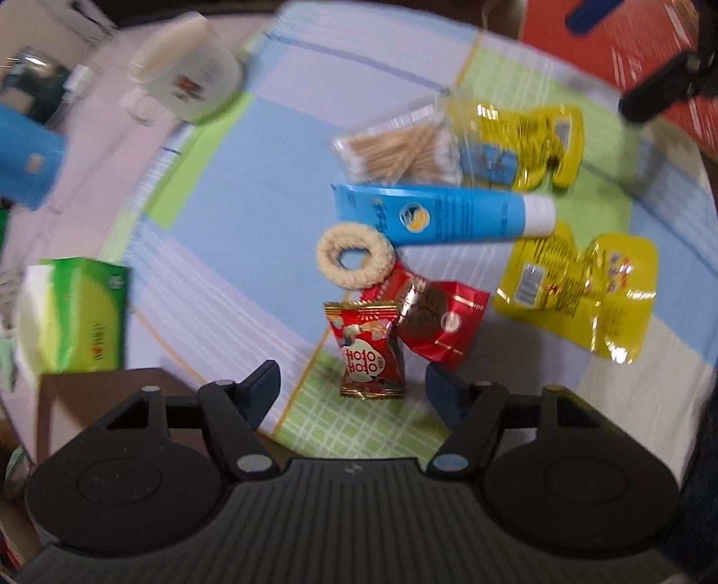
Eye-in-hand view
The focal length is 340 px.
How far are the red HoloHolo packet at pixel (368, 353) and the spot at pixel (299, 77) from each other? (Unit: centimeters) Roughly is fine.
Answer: Close to 24 cm.
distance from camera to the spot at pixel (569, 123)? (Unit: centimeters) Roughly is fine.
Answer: 19 cm or so.
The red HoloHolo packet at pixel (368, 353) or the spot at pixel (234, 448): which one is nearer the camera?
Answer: The spot at pixel (234, 448) sits closer.
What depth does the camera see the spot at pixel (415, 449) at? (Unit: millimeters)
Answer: 194 mm.
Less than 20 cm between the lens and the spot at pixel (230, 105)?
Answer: no
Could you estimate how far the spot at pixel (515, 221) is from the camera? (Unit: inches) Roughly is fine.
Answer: Looks like 7 in.
